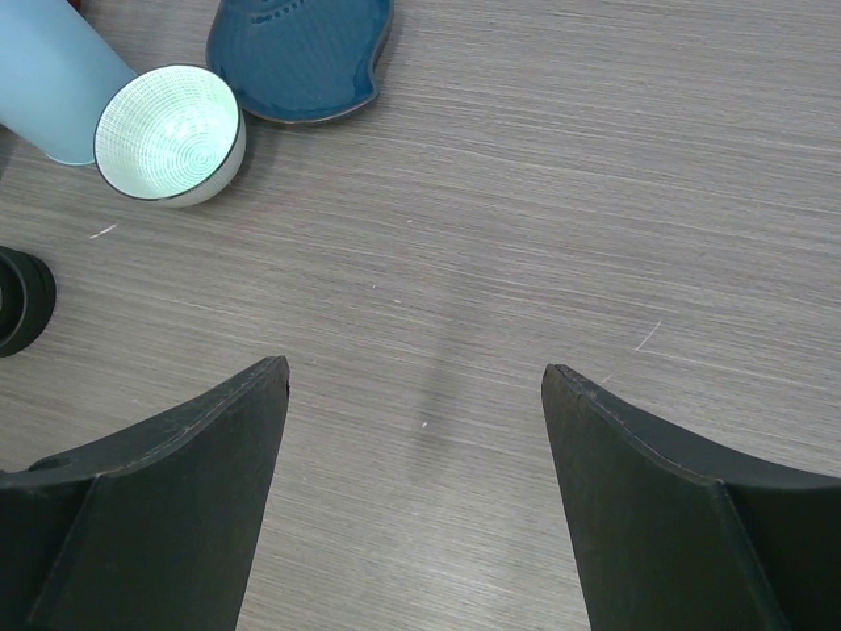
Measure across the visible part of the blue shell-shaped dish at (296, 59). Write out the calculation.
Real size ~ 14.0 cm
Edge pixels: (206, 61), (375, 61)
Size in pixels = 375 - 206 = 169 px
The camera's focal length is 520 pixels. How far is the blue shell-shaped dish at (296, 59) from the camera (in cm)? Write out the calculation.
Depth = focal length * real size / size in pixels = 520 * 14.0 / 169 = 43.1 cm
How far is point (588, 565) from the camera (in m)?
0.111
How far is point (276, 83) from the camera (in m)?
0.415
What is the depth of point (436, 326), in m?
0.372
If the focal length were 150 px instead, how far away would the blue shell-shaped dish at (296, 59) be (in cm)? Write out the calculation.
Depth = focal length * real size / size in pixels = 150 * 14.0 / 169 = 12.4 cm
